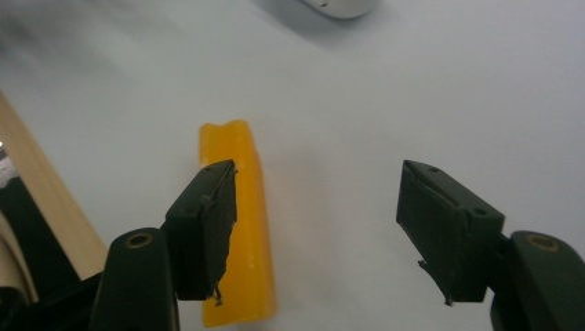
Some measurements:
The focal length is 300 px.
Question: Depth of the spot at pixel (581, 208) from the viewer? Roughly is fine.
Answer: about 8 inches

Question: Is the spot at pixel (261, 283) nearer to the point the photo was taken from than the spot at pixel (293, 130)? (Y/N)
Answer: Y

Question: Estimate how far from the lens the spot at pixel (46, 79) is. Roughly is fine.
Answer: about 11 inches

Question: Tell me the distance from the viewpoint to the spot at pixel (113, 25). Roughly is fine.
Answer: about 12 inches

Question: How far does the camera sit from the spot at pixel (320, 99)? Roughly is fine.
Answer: about 10 inches

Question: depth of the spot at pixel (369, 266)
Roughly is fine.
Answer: about 8 inches

